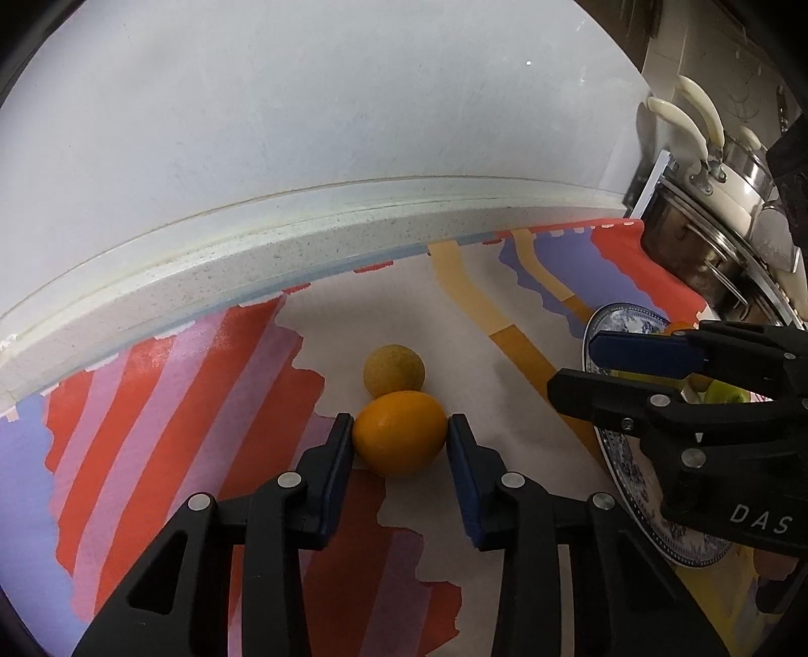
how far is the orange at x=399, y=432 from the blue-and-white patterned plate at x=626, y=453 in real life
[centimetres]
12.6 cm.
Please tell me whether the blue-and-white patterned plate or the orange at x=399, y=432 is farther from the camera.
The blue-and-white patterned plate.
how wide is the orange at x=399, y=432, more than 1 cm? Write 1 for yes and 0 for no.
1
